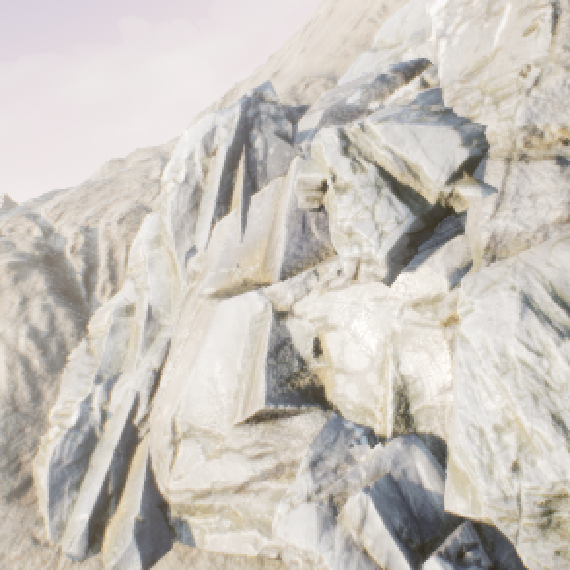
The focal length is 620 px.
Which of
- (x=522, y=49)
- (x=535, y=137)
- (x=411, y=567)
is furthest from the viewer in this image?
(x=522, y=49)

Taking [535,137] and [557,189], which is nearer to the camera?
[557,189]

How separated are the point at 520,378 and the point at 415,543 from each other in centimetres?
397

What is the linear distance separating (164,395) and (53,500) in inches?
182

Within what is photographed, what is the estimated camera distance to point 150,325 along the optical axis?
23267mm

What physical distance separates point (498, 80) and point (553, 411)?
9700mm

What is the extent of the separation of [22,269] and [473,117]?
83.1ft

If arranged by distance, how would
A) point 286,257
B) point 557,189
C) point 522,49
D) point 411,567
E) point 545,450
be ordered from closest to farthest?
point 545,450 < point 411,567 < point 557,189 < point 522,49 < point 286,257

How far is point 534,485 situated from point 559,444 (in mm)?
829

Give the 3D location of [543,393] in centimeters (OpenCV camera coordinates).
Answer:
(479, 200, 1143)

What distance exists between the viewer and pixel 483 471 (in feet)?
37.7

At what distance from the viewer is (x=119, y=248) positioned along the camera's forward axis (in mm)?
32065

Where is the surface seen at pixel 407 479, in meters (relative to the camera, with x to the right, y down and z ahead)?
(2.63, 4.13, 13.38)

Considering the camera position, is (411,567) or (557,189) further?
(557,189)

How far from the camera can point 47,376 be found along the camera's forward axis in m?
25.9

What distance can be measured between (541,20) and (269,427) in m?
13.1

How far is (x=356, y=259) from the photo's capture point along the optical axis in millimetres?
16710

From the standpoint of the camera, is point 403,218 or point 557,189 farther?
point 403,218

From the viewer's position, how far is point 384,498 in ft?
42.9

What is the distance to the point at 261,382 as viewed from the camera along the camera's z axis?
17.1m

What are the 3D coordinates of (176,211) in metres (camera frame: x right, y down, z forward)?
(-4.19, -2.90, 24.14)

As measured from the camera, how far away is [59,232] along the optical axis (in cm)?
4006

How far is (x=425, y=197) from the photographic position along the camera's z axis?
16.4 metres
